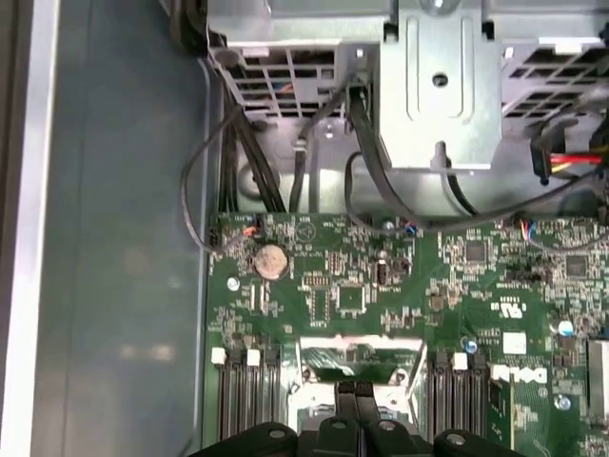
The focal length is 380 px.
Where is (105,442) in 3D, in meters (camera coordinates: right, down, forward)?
(-0.070, 0.073, 0.132)

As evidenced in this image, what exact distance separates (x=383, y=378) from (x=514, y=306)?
89 millimetres

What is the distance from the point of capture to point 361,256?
22.9 centimetres

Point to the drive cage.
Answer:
(443, 86)

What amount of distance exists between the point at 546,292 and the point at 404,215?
0.357 feet

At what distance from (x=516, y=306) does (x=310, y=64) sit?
7.04 inches

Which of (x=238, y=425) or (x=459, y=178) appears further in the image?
(x=459, y=178)

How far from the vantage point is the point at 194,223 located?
218 mm

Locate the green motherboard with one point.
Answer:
(352, 286)

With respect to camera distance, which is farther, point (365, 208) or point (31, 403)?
point (365, 208)

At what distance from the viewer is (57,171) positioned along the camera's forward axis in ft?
0.309

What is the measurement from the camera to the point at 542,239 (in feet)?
0.731

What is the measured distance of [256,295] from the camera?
0.761ft

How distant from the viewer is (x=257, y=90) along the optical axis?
8.07 inches

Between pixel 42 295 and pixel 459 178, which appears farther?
pixel 459 178

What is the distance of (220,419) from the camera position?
0.225 m

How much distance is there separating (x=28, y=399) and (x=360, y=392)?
105 millimetres

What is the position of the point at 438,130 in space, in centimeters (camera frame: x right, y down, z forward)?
(5.4, -4.2, 14.9)

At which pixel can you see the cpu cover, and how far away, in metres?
[381, 343], 0.225 metres

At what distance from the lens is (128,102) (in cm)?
14.1
